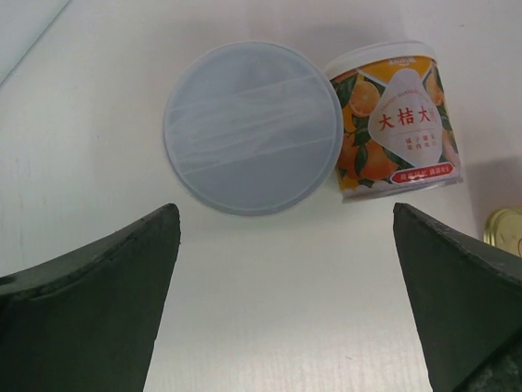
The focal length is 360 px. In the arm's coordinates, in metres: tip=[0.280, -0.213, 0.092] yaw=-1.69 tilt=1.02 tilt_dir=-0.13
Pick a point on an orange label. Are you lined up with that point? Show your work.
Orange label: at (395, 122)
Where the gripper would land if it went straight down: (285, 214)
Offset right in the image ≈ 0.052 m
Offset up in the image ≈ 0.044 m
Image right, in the arm's axes = (cos(yaw), sin(yaw)) = (cos(-1.69), sin(-1.69)) = (-0.119, -0.993)
Image up, in the arm's axes = (-sin(yaw), cos(yaw)) = (0.993, -0.119)
Move = offset right * image right + offset up * image up = 0.052 * (-0.119, -0.993) + 0.044 * (0.993, -0.119) = (0.038, -0.057) m
Goal = tip + move = (0.280, -0.213) + (0.038, -0.057) = (0.318, -0.270) m
Distance to move = sqrt(0.038^2 + (-0.057)^2) = 0.069 m
Lined up (within 0.02 m)? 0.069 >= 0.02, so no
